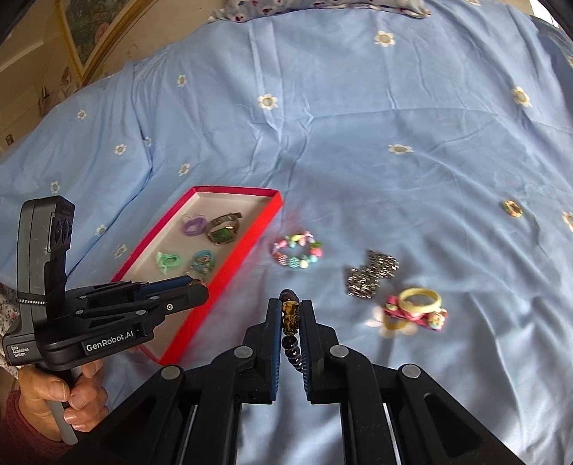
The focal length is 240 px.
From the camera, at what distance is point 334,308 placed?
0.702ft

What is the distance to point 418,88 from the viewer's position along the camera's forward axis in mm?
369

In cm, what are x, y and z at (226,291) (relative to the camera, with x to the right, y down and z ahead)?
(-7.3, 7.1, 27.4)

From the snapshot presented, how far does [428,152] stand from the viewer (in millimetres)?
340

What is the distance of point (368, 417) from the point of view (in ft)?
0.140

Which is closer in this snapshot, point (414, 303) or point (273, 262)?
point (414, 303)

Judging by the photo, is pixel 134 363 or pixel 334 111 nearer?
pixel 134 363

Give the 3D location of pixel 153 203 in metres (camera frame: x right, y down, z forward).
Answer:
(-0.377, -0.085, 0.596)

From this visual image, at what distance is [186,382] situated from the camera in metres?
0.060

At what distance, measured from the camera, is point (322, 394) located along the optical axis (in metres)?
0.060

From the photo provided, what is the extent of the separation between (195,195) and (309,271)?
31.3 cm

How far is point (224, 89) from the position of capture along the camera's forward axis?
53.3 centimetres

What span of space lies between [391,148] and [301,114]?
0.742ft

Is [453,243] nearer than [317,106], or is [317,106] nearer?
[453,243]

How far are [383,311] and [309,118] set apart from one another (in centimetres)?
44.7

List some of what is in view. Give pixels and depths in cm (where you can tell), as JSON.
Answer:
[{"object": "pink hair clip", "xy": [418, 308], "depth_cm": 17.0}, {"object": "small ring", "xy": [513, 208]}]

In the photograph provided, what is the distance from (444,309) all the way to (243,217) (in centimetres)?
30.4

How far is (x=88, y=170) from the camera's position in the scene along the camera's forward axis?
0.614 m
